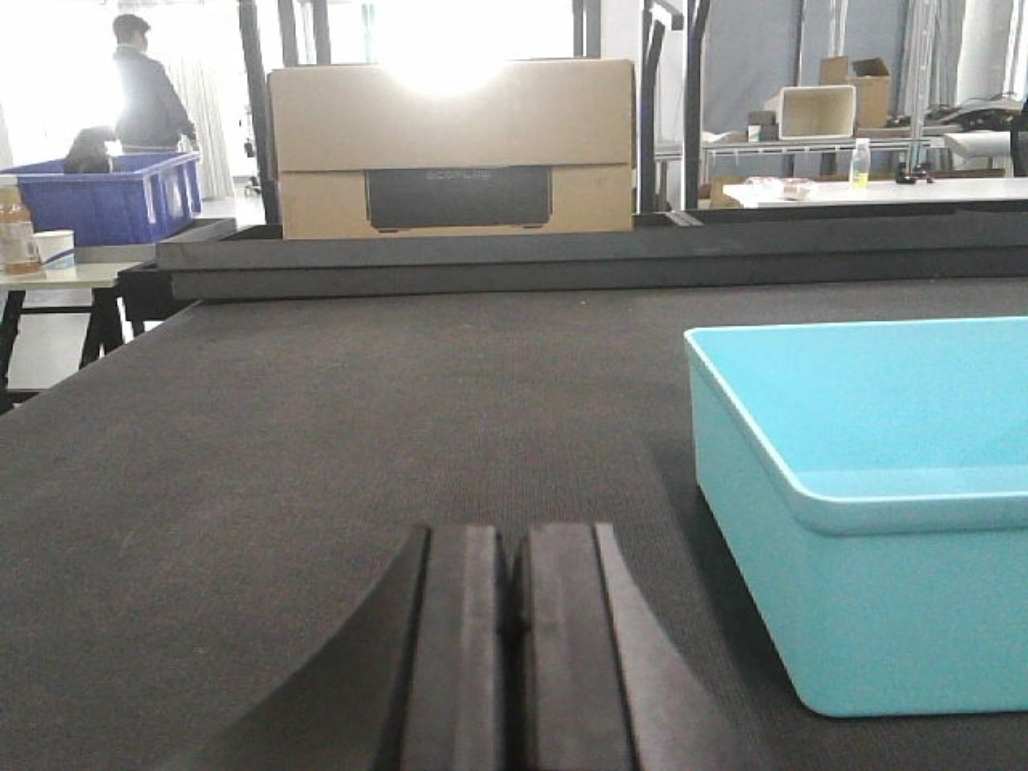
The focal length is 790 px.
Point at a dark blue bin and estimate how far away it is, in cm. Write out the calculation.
Position in the image: (111, 196)
Opposite edges: (107, 174), (112, 246)
Apparent span = sqrt((112 - 107)**2 + (246 - 174)**2) = 72 px
Real span ~ 14.1 cm
Depth = focal length * real span / apparent span = 790 * 14.1 / 72 = 154.7 cm
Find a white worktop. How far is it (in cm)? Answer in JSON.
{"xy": [868, 191], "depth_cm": 239.3}
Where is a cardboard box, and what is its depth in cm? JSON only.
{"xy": [452, 148], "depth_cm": 102.6}
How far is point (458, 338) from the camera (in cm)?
85.3
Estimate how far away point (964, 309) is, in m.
0.89
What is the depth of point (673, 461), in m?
0.54
